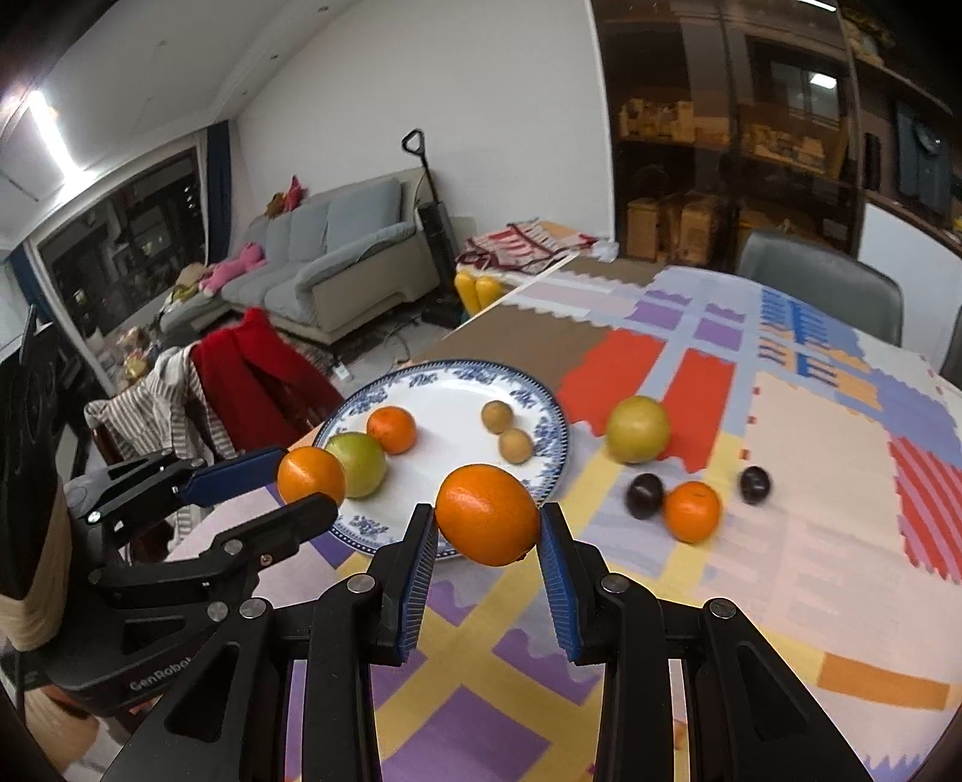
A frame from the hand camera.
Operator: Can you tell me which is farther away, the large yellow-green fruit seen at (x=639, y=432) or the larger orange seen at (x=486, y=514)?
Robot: The large yellow-green fruit
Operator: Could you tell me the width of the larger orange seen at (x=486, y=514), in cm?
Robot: 3.4 centimeters
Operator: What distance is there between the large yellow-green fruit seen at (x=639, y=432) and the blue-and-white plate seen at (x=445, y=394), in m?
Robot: 0.183 meters
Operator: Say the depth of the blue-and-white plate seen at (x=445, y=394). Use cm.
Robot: 34.8 centimeters
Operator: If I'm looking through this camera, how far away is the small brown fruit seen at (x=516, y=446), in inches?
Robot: 10.5 inches
